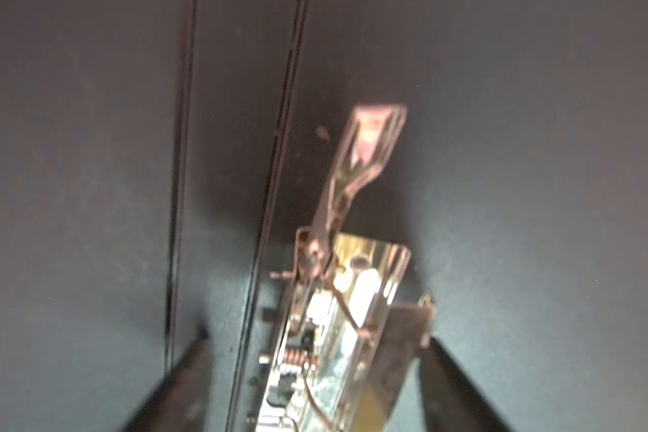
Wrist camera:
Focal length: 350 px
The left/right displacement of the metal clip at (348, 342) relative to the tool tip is 1.0cm to the right.
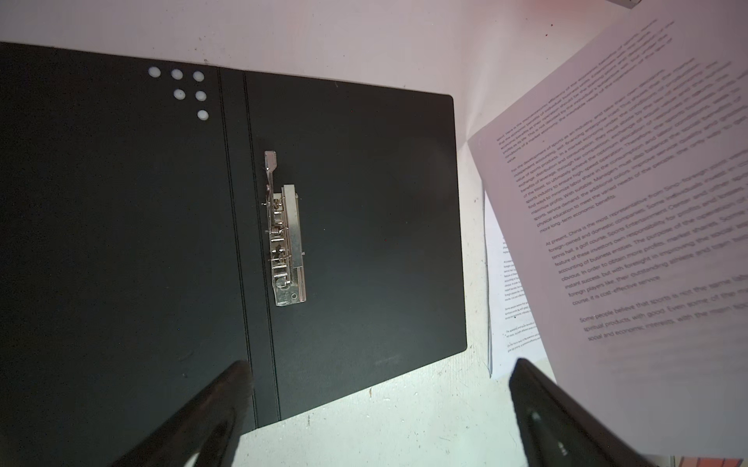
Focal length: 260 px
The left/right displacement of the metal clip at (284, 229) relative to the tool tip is 8.3cm to the left.
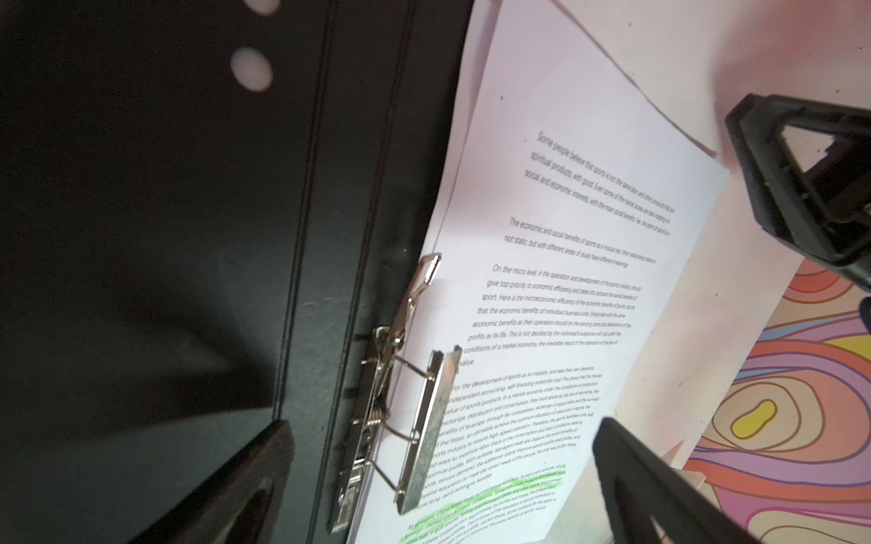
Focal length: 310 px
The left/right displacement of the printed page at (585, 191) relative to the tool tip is 7.1cm to the right.
